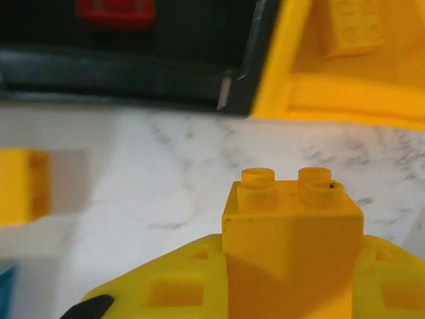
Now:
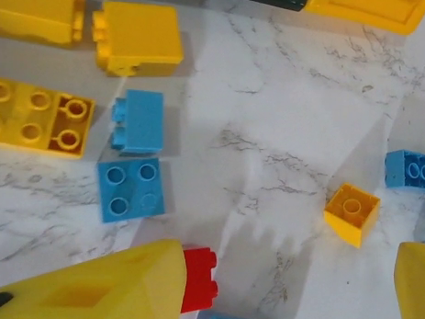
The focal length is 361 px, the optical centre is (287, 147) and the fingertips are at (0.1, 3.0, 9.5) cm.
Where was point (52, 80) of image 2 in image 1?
out of view
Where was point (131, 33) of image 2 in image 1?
out of view
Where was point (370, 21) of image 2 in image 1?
[368, 121]
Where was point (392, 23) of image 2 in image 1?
[404, 122]
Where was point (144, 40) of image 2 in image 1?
out of view
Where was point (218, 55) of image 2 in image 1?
[128, 178]
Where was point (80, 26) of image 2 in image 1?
out of view
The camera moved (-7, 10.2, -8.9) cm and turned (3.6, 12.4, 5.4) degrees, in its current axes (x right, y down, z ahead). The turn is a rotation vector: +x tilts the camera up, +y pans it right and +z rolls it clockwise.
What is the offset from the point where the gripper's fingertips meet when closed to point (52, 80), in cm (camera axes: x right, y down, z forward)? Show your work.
Same point in image 1: out of view, so can't triangulate
Depth by eye: about 19.7 cm
Right of the camera: about -13.0 cm
Down from the camera: about -3.7 cm
Offset = (right, down, depth) - fingertips = (-13.0, -3.7, 19.7) - (0.1, 3.0, 9.5) = (-13.1, -6.7, 10.2) cm
Between the fingers? no
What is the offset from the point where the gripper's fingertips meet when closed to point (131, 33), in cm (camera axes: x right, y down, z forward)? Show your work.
Same point in image 1: out of view, so can't triangulate
Depth by eye: about 19.3 cm
Right of the camera = (x - centre x) * depth / focal length = (131 - 287) * 19.3 / 361 = -8.3 cm
Down from the camera = (y - centre y) * depth / focal length = (33 - 147) * 19.3 / 361 = -6.1 cm
Offset = (right, down, depth) - fingertips = (-8.3, -6.1, 19.3) - (0.1, 3.0, 9.5) = (-8.4, -9.1, 9.8) cm
Between the fingers? no
